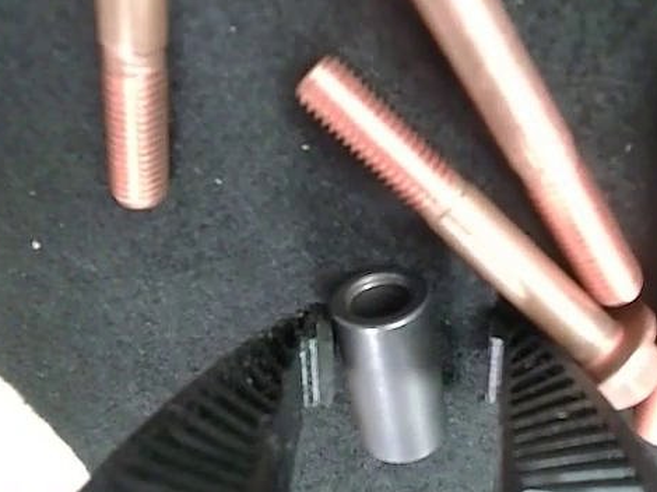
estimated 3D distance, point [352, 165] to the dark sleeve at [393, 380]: 4.2 centimetres
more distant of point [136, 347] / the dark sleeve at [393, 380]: Point [136, 347]
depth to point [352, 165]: 12.2 centimetres
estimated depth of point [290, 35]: 11.0 centimetres
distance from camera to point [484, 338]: 14.0 centimetres
